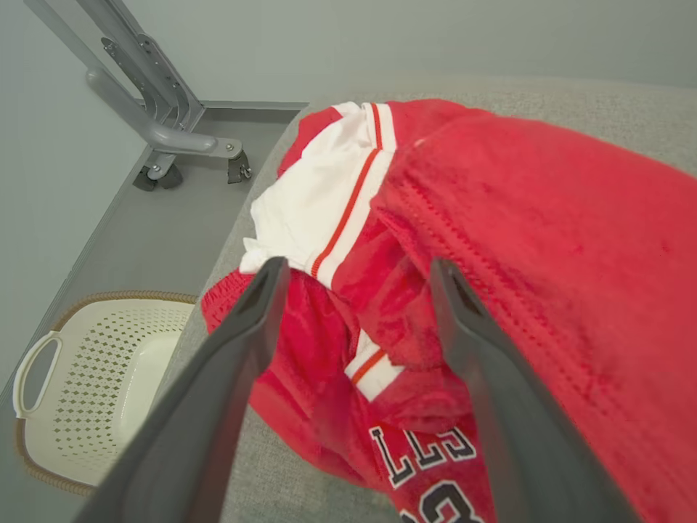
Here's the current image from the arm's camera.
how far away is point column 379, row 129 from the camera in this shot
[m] Approximately 0.227 m.
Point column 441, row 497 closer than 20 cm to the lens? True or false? true
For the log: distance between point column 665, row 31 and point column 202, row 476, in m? 0.651 m
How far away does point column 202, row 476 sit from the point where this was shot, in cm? Somewhere near 5.8 cm.
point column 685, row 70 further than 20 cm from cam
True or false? true
